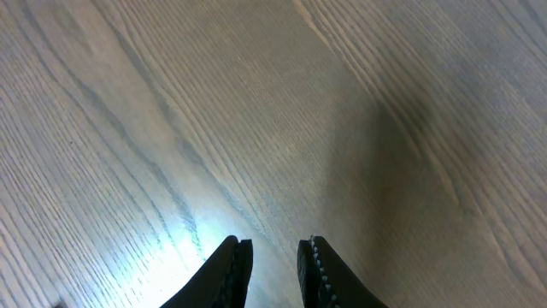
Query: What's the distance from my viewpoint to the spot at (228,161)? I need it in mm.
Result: About 296 mm
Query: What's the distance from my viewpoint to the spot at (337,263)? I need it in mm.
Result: About 74 mm
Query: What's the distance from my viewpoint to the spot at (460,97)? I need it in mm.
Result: About 314 mm
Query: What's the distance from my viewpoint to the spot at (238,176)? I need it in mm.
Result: About 294 mm
